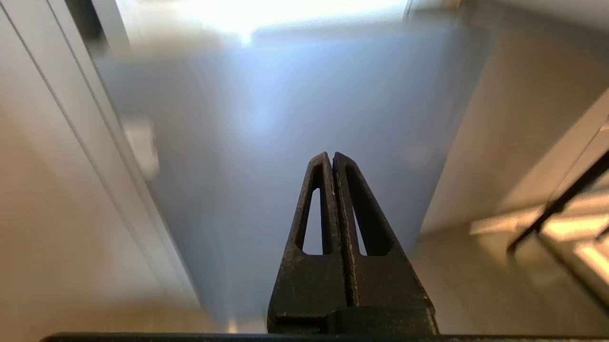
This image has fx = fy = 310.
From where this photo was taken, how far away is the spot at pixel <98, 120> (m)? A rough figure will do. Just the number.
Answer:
0.49
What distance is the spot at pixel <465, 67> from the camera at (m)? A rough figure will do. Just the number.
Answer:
0.53
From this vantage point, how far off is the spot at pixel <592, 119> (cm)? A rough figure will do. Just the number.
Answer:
89
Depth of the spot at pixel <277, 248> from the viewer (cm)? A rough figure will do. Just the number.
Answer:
70
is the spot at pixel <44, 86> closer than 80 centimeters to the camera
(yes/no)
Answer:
Yes
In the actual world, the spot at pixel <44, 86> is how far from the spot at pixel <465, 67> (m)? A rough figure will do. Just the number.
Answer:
0.66
